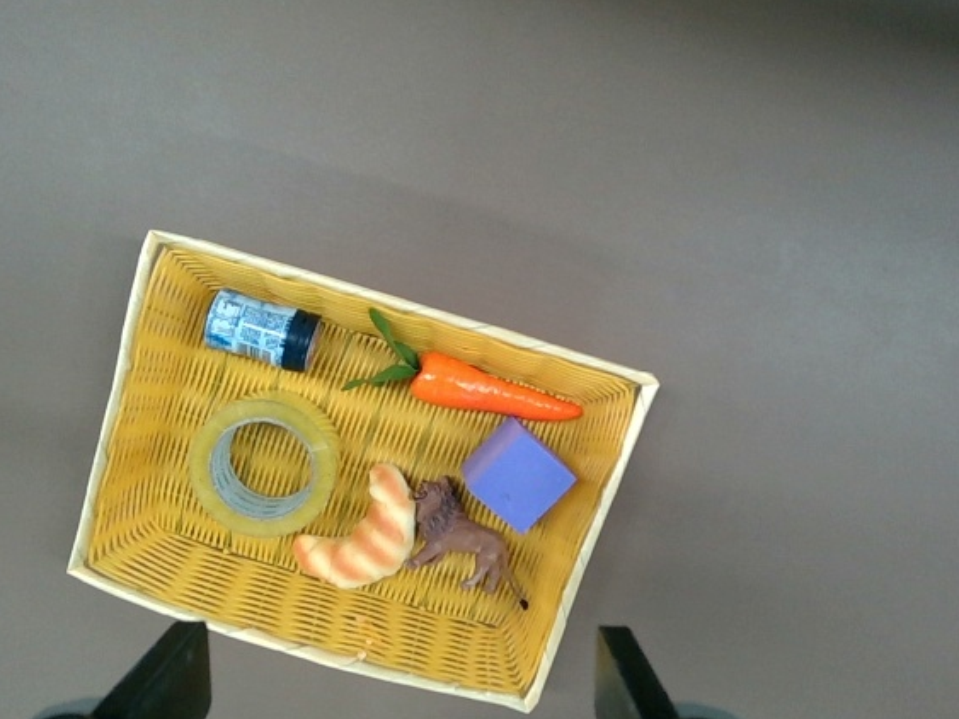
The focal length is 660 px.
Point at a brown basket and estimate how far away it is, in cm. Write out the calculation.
Position in the image: (150, 547)
Edge pixels: (110, 405), (591, 550)
Size in the image = √((591 − 110)² + (550 − 405)²) = 502 px
True size ≈ 38.2 cm
Depth = focal length × true size / size in the image = 660 × 38.2 / 502 = 50.2 cm
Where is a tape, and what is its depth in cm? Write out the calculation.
Position in the image: (249, 513)
Edge pixels: (189, 464), (336, 464)
Size in the image = 336 − 189 = 147 px
True size ≈ 11.1 cm
Depth = focal length × true size / size in the image = 660 × 11.1 / 147 = 49.8 cm
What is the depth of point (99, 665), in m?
0.586
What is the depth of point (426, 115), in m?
0.520
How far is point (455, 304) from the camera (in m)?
0.544
